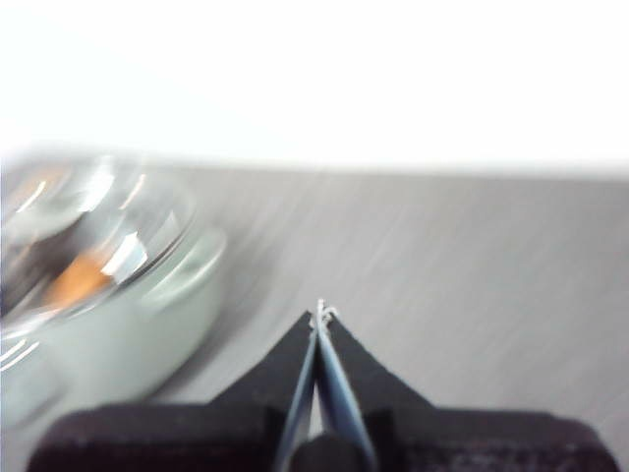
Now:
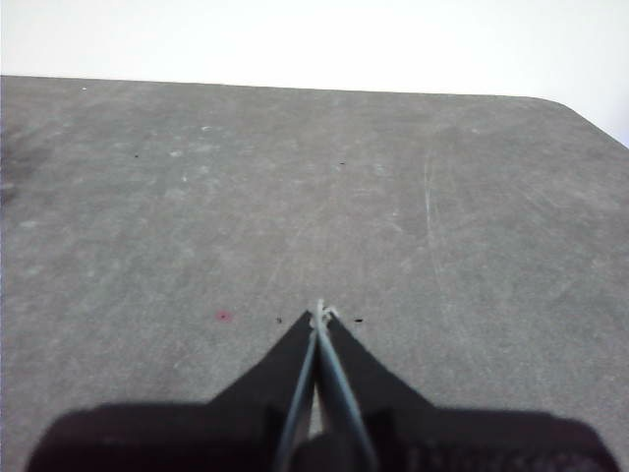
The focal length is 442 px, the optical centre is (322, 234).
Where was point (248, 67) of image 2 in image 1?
[434, 148]
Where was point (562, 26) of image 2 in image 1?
out of view
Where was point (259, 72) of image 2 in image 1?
[445, 152]
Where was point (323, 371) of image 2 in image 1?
on the gripper
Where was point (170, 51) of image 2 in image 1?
[365, 137]
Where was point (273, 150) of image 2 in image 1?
[460, 254]
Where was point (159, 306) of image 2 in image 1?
hidden
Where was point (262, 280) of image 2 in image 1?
hidden
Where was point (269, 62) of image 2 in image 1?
[455, 144]
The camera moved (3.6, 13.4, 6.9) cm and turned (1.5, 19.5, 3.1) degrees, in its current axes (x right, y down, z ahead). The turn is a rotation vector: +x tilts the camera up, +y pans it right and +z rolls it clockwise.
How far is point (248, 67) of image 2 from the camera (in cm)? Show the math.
In image 1: (434, 148)
Lens distortion: small
Corrected for the turn = (434, 148) rotated by (-1.5, -19.5, -3.1) degrees = (277, 160)
Shift in y = 160 - 67 = 93 px
Pixels from centre = 160 - 234 = -74 px
Depth = (focal length * move down - pixels from centre * move ahead) / shift = (442 * 13.4 - (-74) * 6.9) / 93 = (5922.8 - (-510.6)) / 93 = 6433.4 / 93 = 69.2 cm
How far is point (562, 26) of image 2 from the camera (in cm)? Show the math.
In image 1: out of view, so can't triangulate
Estimated depth: about 66.3 cm
